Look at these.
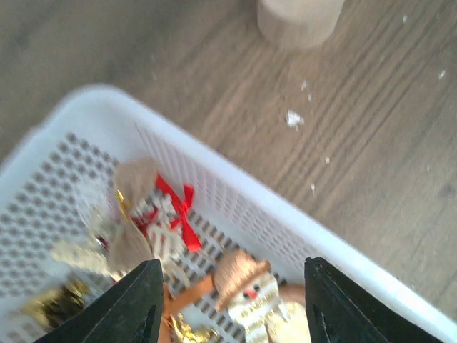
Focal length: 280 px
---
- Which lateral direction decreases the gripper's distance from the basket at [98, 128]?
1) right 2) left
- 2) left
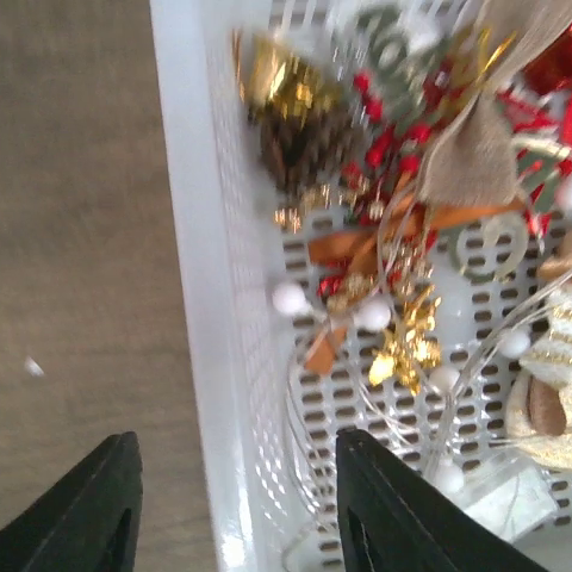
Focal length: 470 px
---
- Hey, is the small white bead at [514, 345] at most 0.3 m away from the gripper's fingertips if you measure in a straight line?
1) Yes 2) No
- 1) Yes
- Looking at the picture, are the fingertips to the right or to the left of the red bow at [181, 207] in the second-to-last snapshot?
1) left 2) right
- 2) right
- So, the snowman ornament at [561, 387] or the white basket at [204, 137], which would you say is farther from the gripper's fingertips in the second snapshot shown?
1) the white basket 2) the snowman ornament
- 2) the snowman ornament
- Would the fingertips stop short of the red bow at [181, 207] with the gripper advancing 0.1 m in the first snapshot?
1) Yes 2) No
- 1) Yes
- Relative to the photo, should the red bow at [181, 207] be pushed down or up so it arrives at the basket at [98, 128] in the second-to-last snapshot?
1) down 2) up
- 2) up
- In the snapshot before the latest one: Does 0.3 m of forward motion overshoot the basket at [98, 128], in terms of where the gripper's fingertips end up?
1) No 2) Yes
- 2) Yes
